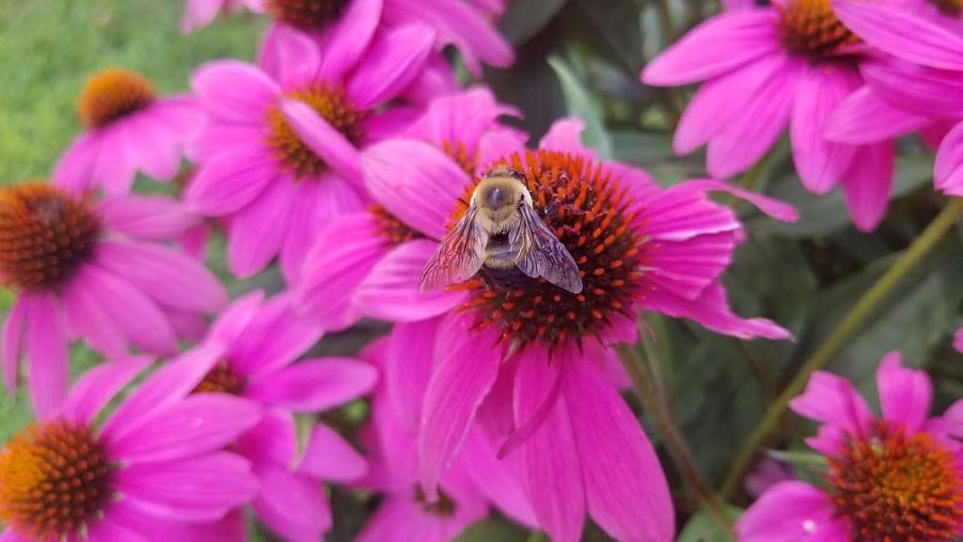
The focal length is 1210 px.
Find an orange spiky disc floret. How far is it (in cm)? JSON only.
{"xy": [587, 241], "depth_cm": 20.7}
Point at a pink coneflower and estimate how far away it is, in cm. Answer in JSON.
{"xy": [295, 138], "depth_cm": 27.0}
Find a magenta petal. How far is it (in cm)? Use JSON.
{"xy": [549, 455], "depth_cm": 20.9}
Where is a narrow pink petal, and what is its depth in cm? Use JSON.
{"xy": [454, 393], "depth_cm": 21.0}
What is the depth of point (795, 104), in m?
0.242
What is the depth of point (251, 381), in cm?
26.3
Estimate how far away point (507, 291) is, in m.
0.207
